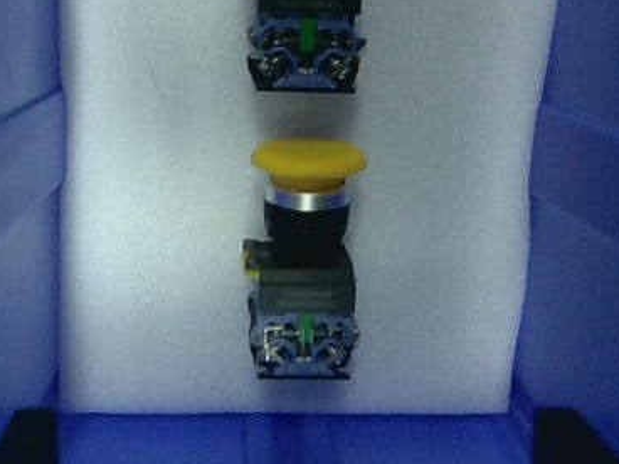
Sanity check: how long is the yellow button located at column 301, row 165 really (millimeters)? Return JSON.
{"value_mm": 36}

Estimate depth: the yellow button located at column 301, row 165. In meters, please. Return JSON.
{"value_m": 0.252}

